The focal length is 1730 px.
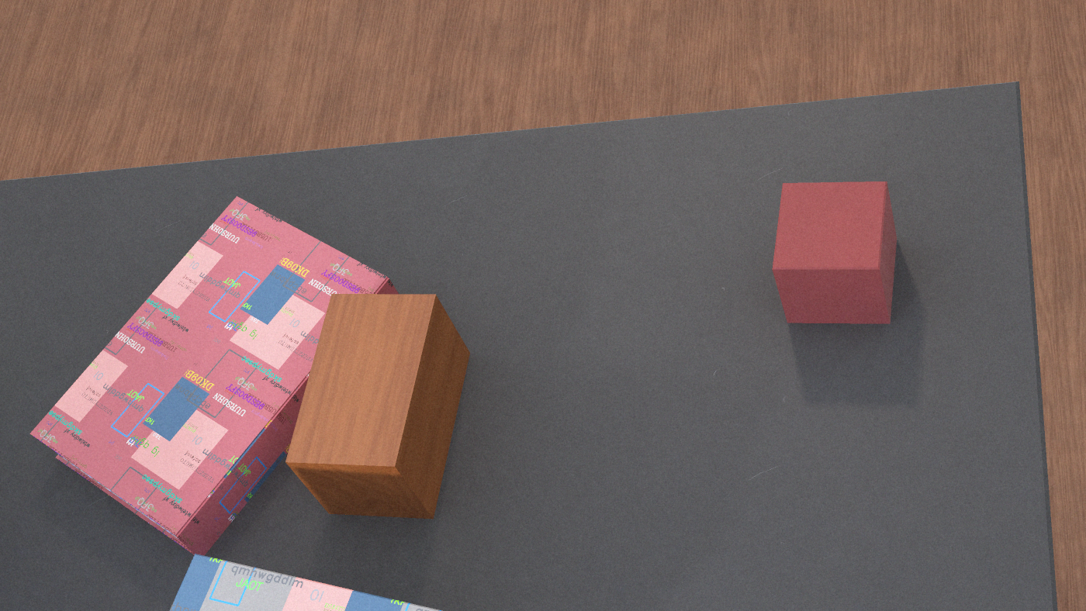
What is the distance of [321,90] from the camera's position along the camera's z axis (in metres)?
2.133

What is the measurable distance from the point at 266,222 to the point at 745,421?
298mm

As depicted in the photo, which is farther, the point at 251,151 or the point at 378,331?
the point at 251,151

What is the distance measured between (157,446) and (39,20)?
1.586 metres

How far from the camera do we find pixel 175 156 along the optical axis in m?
2.139

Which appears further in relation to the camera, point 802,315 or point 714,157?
point 714,157

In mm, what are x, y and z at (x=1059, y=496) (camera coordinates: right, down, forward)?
(478, 177, 1602)

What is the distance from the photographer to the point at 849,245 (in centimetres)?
83.2

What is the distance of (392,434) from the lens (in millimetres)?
835

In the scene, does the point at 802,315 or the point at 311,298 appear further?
the point at 311,298

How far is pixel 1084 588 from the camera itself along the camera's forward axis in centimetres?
154.9

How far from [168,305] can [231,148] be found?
119.4 cm

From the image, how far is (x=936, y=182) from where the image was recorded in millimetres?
900

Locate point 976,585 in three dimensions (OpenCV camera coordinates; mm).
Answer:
(195, 126, 779)

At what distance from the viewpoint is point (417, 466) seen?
852 mm

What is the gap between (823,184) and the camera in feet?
2.806

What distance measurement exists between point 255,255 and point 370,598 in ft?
0.867

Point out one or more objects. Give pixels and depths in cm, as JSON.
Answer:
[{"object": "cube", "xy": [835, 252], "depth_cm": 83.2}, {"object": "book", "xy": [206, 376], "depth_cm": 92.2}]
